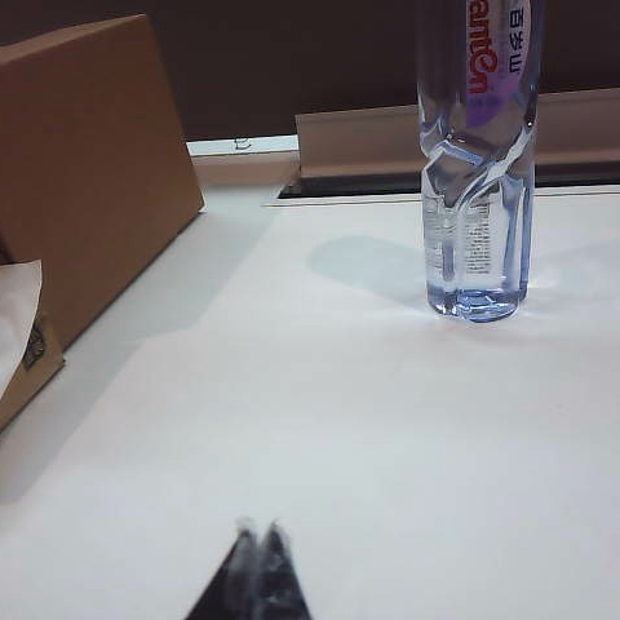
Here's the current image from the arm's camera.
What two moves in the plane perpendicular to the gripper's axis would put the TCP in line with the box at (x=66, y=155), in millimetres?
In the gripper frame, pointing the fingers straight at the box at (x=66, y=155) calls for a shift of 163 mm to the left and 35 mm down.

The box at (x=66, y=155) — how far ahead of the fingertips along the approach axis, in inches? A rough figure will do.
Approx. 12 in.

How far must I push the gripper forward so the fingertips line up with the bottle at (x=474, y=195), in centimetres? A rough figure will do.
Something like 25 cm.

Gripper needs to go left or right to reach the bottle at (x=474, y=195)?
I'm going with right.

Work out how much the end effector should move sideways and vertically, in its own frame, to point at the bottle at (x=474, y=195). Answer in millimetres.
Move 89 mm to the right and 34 mm down.

